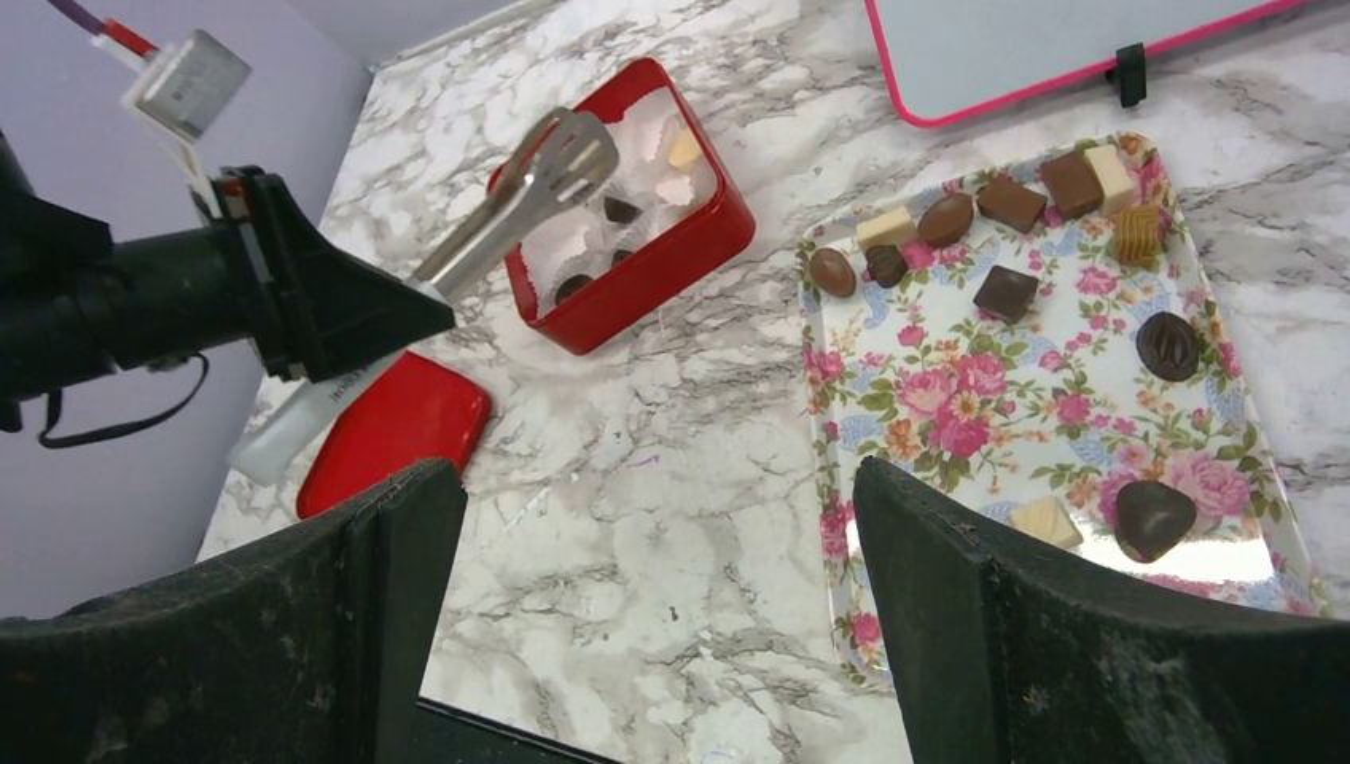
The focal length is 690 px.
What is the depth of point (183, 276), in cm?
30.7
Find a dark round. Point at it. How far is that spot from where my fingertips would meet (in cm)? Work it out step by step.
Where the fingertips would meet: pixel (654, 474), depth ≈ 14.9 cm
Dark round: pixel (1169, 341), depth ≈ 34.4 cm
Ahead = object depth − fingertip depth = 34.4 − 14.9 = 19.5 cm
Right of the fingertips ≈ 25.2 cm
Down from the fingertips ≈ -4.2 cm
Straight-line distance = √(ahead² + right² + down²) = √(19.5² + 25.2² + (-4.2)²) = 32.1 cm
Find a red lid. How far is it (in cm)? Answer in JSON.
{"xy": [419, 417], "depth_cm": 62.0}
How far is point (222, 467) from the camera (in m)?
0.800
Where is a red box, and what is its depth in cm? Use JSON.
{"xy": [710, 237], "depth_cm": 49.3}
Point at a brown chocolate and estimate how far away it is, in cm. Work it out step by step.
Location: (1010, 202)
Edge pixels: (982, 189), (1040, 219)
Size in the image = √((1040 − 982)² + (219 − 189)²) = 65 px
Actual size ≈ 3.9 cm
Depth = focal length × actual size / size in the image = 690 × 3.9 / 65 = 41.4 cm
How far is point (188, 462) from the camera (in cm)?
76.9
